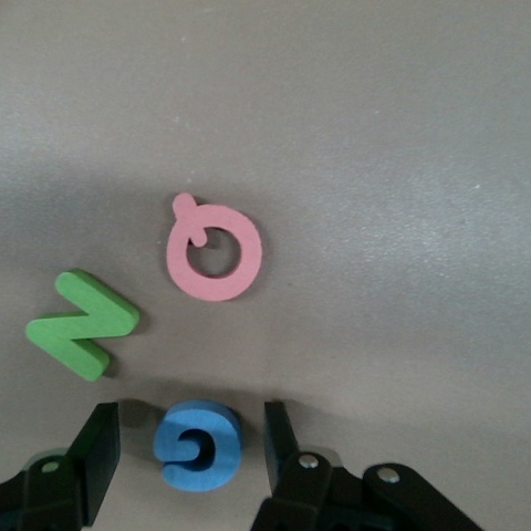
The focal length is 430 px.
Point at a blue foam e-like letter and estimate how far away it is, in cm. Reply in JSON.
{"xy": [199, 436], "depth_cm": 15.5}
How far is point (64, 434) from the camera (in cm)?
16.1
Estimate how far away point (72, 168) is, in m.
0.152
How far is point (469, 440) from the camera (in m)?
0.153
